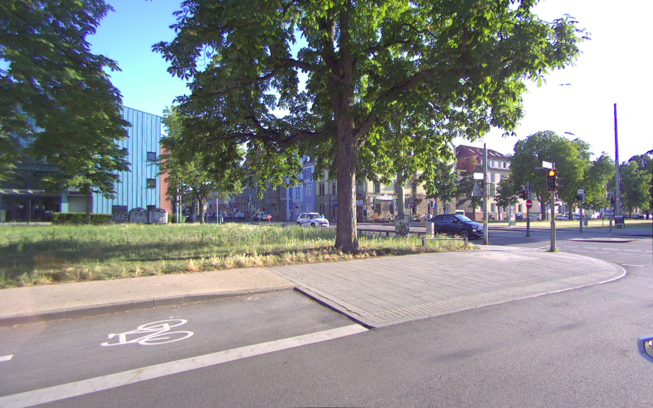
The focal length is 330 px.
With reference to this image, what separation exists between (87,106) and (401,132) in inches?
407

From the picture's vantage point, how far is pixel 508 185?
63.7m

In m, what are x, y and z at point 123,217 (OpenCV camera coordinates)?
(-17.69, 0.92, 28.90)

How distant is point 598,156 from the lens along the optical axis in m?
62.3

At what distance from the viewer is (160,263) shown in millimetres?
7417

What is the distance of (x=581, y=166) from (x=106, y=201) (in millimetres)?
79155

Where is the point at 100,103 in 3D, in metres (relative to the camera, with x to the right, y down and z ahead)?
(-4.84, -2.09, 7.10)

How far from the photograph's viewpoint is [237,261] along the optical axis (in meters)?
8.01

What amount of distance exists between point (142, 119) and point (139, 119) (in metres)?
0.30

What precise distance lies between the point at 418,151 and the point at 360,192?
4408cm

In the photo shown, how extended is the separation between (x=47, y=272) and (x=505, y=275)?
915 centimetres

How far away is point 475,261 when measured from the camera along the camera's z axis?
29.4ft

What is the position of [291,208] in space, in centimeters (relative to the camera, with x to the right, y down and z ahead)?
(-859, 53, 7636)

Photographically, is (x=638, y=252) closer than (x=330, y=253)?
No

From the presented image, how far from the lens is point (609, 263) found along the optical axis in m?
9.47

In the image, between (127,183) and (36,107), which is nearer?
(36,107)

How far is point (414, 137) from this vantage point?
12952 mm

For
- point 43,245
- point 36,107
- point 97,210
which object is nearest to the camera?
point 36,107

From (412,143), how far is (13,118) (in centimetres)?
1280

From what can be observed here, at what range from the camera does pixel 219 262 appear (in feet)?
25.5

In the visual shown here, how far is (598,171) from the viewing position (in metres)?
61.0

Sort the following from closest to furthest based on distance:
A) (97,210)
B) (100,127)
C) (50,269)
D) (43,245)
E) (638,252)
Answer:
(50,269)
(100,127)
(43,245)
(638,252)
(97,210)
